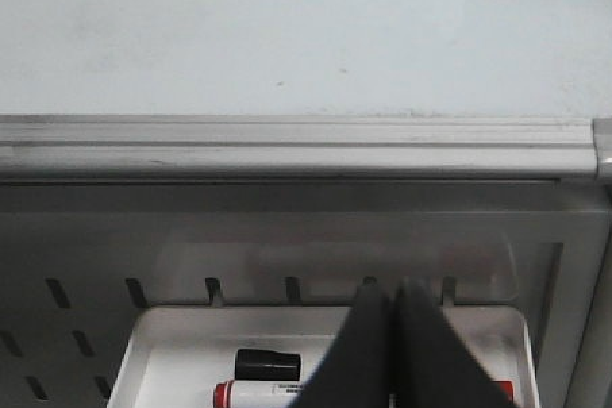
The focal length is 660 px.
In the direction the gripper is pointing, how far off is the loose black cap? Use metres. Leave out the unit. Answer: 0.182
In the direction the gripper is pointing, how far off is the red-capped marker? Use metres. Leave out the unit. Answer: 0.166
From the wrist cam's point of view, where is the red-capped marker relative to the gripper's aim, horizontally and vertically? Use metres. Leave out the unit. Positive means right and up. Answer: [-0.063, -0.154]
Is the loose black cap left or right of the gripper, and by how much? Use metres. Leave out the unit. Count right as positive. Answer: -0.063
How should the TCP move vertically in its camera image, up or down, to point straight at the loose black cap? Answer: down
